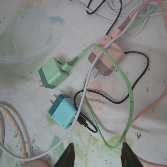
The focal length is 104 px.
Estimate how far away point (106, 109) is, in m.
0.180
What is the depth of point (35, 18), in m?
0.268
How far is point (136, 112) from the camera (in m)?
0.164
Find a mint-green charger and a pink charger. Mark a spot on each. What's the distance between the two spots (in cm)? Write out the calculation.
Mint-green charger: pixel (52, 73), depth ≈ 19.3 cm
Pink charger: pixel (106, 59), depth ≈ 16.0 cm
Difference across the image ≈ 9.7 cm
Depth difference = 19.3 - 16.0 = 3.3 cm
Total distance = √(difference across the image² + depth difference²) = √(9.7² + 3.3²) = 10.2 cm
